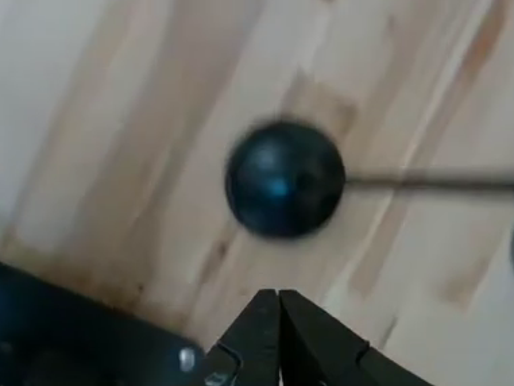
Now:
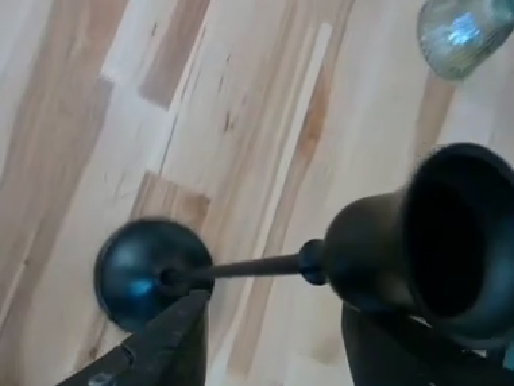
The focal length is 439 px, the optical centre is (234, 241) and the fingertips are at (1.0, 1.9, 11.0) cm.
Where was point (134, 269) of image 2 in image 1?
[271, 168]
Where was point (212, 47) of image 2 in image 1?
out of view
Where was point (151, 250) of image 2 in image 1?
[290, 152]
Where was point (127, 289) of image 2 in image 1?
[263, 188]
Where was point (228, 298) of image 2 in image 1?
[359, 217]
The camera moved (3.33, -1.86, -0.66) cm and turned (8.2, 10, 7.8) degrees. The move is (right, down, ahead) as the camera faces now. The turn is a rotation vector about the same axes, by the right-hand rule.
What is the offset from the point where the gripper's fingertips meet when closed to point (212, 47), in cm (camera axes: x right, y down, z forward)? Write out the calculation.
Match in image 1: out of view, so can't triangulate
Estimated depth ≈ 28.1 cm
Right of the camera = (x - centre x) × depth / focal length = (212 - 234) × 28.1 / 439 = -1.4 cm
Down from the camera = (y - centre y) × depth / focal length = (47 - 241) × 28.1 / 439 = -12.4 cm
From the fingertips = (right, down, depth) - fingertips = (-1.4, -12.4, 28.1) - (1.0, 1.9, 11.0) = (-2.4, -14.3, 17.1) cm
Between the fingers? no
